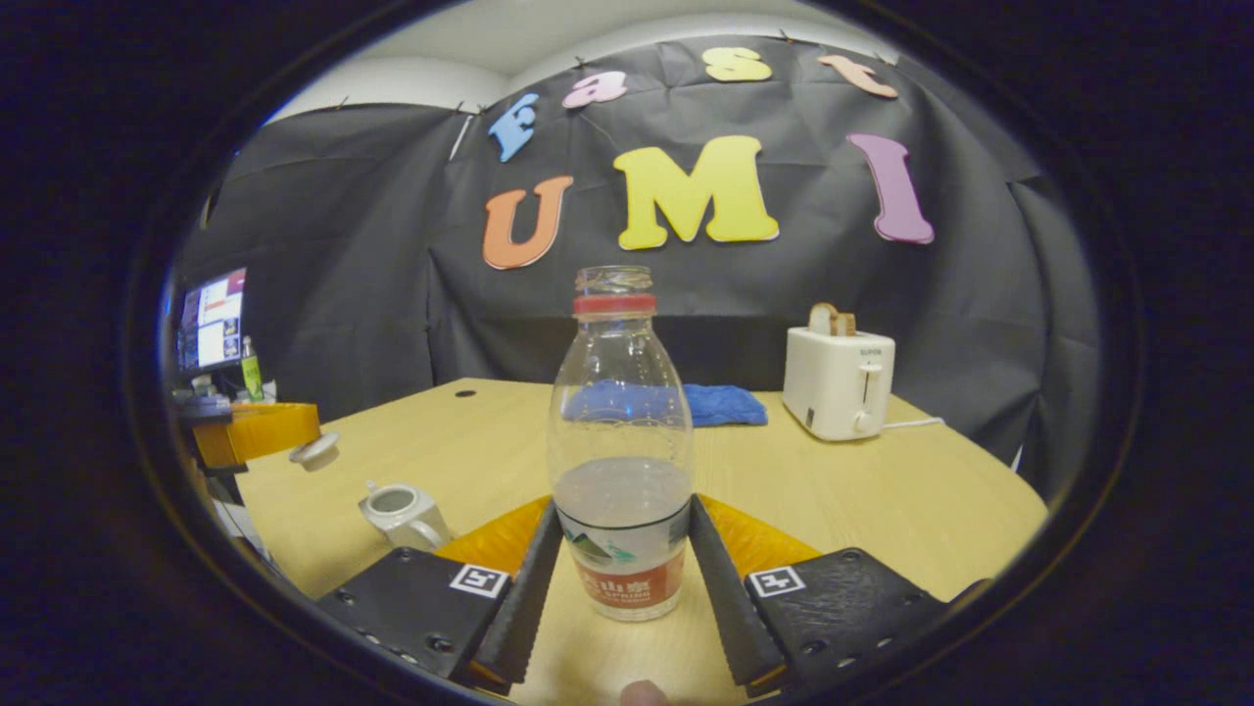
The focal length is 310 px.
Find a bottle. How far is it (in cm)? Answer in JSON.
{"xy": [620, 418], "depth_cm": 10.3}
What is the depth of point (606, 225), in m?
0.693
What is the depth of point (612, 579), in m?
0.108
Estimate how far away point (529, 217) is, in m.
0.797
